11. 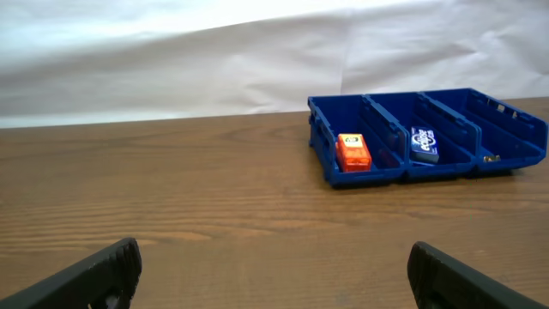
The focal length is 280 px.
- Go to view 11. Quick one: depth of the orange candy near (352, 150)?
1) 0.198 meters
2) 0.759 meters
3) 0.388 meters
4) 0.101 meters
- 3
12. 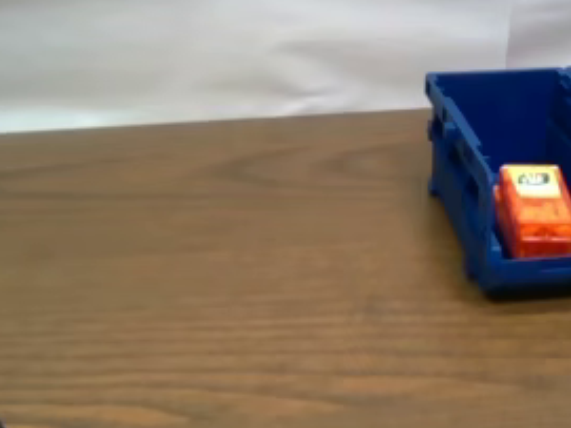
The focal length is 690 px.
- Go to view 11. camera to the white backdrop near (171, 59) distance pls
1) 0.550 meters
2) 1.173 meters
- 1
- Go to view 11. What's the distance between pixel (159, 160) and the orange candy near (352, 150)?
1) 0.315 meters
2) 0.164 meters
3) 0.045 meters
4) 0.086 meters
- 1
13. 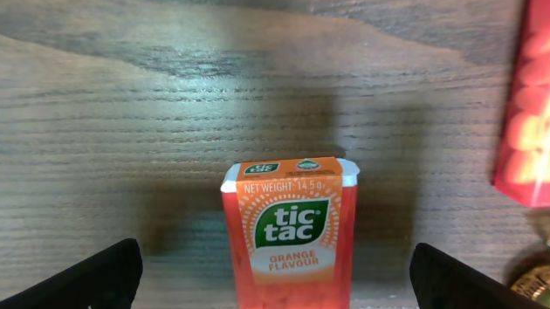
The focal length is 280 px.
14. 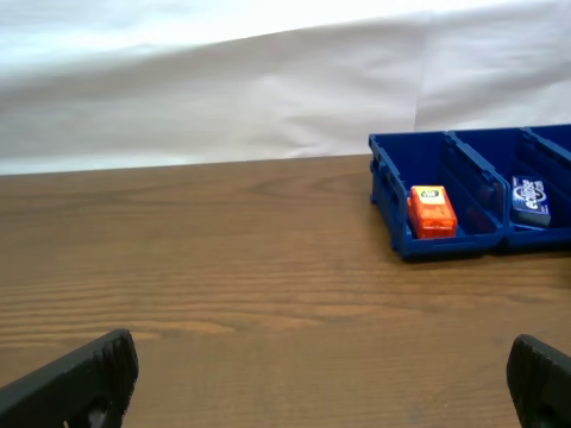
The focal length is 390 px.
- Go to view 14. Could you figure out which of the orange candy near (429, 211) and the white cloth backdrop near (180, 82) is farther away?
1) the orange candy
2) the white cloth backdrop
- 2
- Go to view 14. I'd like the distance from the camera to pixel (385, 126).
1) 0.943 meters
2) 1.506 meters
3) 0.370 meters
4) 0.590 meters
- 4
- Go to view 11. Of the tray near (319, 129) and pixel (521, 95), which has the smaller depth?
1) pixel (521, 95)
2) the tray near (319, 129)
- 2
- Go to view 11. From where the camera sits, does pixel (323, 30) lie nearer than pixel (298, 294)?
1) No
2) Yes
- 1
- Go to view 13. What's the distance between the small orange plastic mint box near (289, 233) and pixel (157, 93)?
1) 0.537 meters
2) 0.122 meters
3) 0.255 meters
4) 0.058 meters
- 4
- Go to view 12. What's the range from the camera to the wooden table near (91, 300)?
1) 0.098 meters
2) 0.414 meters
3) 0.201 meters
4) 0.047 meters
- 2
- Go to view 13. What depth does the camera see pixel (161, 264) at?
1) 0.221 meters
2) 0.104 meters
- 2
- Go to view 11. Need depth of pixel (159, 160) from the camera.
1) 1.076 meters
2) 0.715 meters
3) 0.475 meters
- 3
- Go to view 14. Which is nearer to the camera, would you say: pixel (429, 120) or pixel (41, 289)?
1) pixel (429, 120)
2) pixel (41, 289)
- 2
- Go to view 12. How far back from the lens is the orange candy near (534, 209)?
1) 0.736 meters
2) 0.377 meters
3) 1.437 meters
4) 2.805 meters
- 2
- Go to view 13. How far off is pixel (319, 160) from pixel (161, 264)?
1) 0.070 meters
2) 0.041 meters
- 1
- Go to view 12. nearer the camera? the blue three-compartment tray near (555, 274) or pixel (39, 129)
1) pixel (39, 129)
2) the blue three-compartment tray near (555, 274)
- 2
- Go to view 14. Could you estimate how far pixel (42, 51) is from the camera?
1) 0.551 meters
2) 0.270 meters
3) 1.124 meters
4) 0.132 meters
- 1
